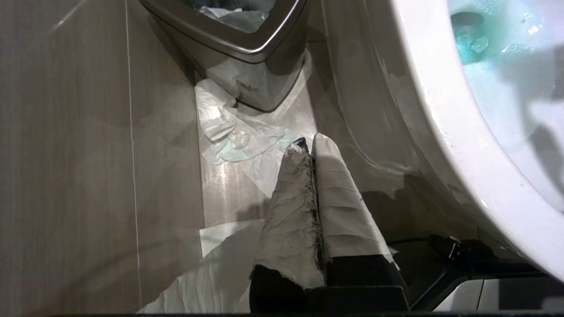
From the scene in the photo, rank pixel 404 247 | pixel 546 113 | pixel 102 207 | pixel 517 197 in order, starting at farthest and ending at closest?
pixel 404 247 > pixel 546 113 > pixel 102 207 > pixel 517 197

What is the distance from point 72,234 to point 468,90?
1.272ft

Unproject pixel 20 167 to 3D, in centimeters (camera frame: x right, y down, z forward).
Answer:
(-21.5, 0.5, 23.6)

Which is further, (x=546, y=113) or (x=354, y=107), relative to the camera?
(x=354, y=107)

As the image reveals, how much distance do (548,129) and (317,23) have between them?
1.717 feet

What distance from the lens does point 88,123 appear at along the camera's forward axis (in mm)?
321

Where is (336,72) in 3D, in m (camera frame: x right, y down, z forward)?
(0.123, -0.207, 0.678)

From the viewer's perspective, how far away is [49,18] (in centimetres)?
28.0

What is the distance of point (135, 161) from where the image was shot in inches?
16.21

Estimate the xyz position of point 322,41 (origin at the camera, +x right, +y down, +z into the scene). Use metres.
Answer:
(0.095, -0.296, 0.715)

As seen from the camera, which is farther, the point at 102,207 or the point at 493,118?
the point at 493,118

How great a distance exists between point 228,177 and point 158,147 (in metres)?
0.223

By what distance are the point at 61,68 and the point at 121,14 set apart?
0.167 metres

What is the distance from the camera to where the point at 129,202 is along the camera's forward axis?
0.387m

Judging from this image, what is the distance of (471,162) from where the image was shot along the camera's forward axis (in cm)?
24.0

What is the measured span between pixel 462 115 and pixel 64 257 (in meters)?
0.378

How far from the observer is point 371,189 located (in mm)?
670

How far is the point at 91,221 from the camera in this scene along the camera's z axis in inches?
12.20

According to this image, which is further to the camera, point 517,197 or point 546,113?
point 546,113

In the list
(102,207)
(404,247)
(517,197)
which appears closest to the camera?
(517,197)

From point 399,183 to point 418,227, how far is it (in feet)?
0.342

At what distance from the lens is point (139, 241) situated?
400mm

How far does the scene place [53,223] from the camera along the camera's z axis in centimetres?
26.3
